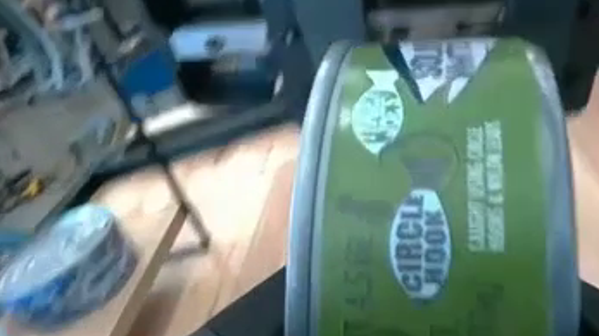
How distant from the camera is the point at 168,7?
18.6 centimetres

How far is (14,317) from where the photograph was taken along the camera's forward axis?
373mm

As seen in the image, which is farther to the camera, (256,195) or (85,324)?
(256,195)

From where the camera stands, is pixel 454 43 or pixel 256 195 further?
pixel 256 195

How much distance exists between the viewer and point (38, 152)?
387.0cm

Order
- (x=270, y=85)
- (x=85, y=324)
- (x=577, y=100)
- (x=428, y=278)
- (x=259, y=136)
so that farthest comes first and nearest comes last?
1. (x=259, y=136)
2. (x=85, y=324)
3. (x=270, y=85)
4. (x=577, y=100)
5. (x=428, y=278)

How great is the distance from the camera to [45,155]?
385.2 centimetres

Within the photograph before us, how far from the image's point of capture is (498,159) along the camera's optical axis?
0.073 metres

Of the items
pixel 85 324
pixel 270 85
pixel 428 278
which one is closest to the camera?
pixel 428 278

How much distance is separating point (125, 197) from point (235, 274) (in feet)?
0.871

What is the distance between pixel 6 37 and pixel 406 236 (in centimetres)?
442.0

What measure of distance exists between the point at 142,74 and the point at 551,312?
13.195 ft

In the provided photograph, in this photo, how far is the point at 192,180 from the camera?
606 millimetres

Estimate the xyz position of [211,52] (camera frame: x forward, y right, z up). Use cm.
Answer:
(19.1, -2.8, 3.8)

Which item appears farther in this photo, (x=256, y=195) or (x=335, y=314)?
(x=256, y=195)

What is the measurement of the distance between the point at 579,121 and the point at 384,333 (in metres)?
0.394

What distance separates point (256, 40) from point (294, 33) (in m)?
0.022

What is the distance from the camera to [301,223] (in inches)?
3.04

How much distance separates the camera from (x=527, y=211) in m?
0.070

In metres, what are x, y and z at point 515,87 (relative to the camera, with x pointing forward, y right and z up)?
(0.078, 0.031, 0.012)

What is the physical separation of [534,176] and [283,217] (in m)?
0.393

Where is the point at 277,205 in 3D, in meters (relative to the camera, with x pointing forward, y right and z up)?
(0.482, -0.017, -0.033)

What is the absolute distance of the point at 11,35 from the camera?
12.955ft
